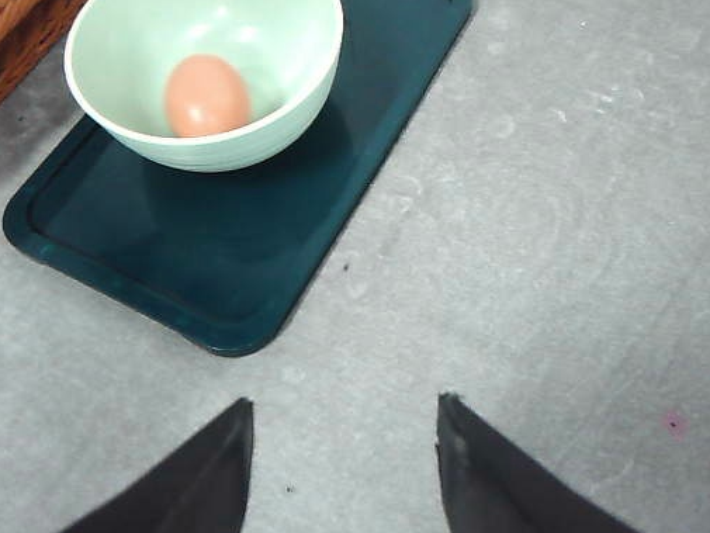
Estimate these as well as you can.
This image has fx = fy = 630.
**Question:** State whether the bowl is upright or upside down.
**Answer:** The bowl is upright.

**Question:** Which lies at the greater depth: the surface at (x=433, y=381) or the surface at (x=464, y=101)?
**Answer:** From the camera's viewpoint, the farther of the surface at (x=433, y=381) and the surface at (x=464, y=101) is the surface at (x=464, y=101).

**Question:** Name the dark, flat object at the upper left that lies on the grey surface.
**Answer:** A dark teal tray

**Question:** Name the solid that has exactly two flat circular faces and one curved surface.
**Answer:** A cylinder

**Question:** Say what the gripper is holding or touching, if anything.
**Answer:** The gripper is open and isn't holding anything.

